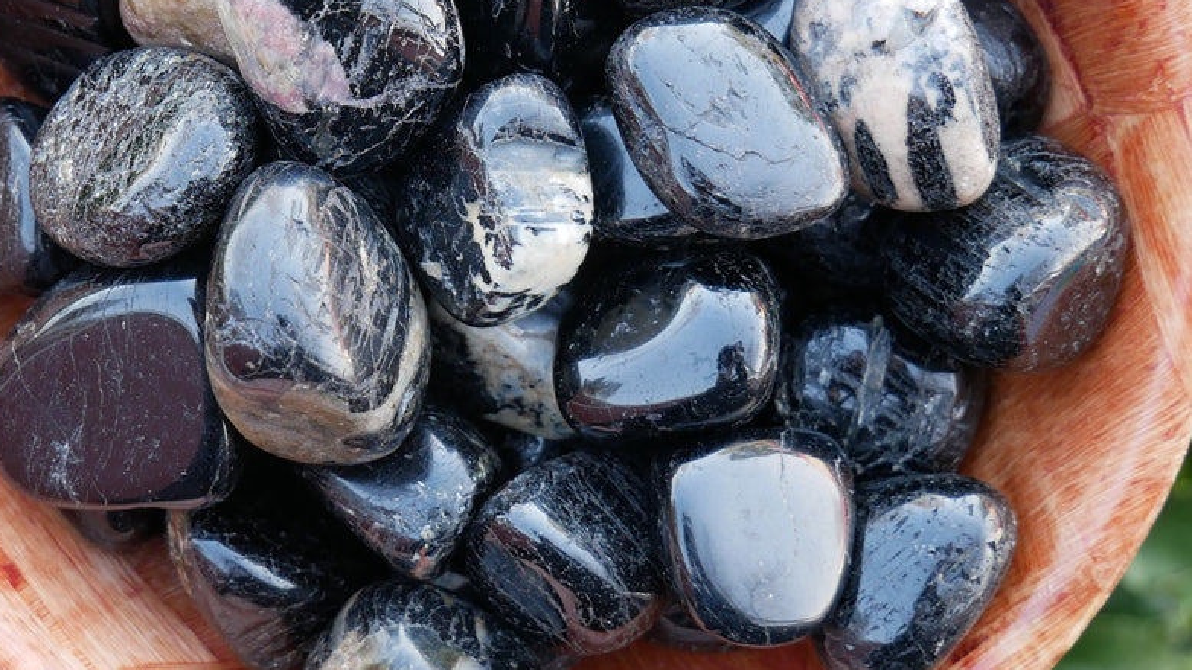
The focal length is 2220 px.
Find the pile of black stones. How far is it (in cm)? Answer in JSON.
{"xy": [525, 175], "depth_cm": 22.5}
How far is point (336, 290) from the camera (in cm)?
21.9
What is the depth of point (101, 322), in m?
0.230
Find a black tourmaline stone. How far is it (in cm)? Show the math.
Position in the image: (313, 323)
Edges: (278, 162), (346, 462)
Apparent size = √((346 - 278)² + (462 - 162)²) = 308 px
Real size ≈ 3.1 cm
Depth = focal length × real size / apparent size = 2220 × 3.1 / 308 = 22.3 cm
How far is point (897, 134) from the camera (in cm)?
22.7
